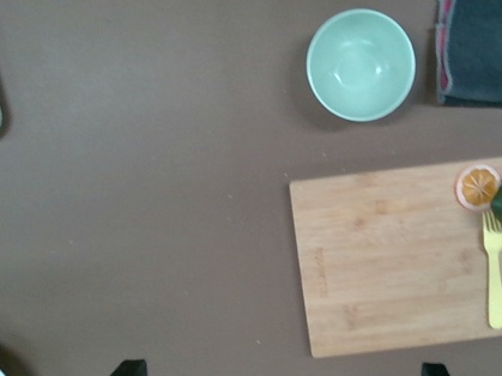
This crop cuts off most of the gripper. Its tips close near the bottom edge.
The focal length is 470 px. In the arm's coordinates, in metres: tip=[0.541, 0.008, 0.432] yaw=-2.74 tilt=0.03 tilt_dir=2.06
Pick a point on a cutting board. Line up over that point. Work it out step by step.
Cutting board: at (392, 258)
Going straight down, the gripper lands at: (306, 203)
Error right in the image ≈ 0.108 m
Error up in the image ≈ -0.072 m
Image right, in the arm's axes = (cos(yaw), sin(yaw)) = (cos(-2.74), sin(-2.74)) = (-0.920, -0.391)
Image up, in the arm's axes = (-sin(yaw), cos(yaw)) = (0.391, -0.920)
Move = error right × image right + error up × image up = 0.108 × (-0.920, -0.391) + (-0.072) × (0.391, -0.920) = (-0.128, 0.024) m
New position = tip + move = (0.541, 0.008) + (-0.128, 0.024) = (0.413, 0.032) m
Distance to move = √((-0.128)² + 0.024²) = 0.130 m
Lined up already (within 0.02 m)? 0.130 ≥ 0.02, so no
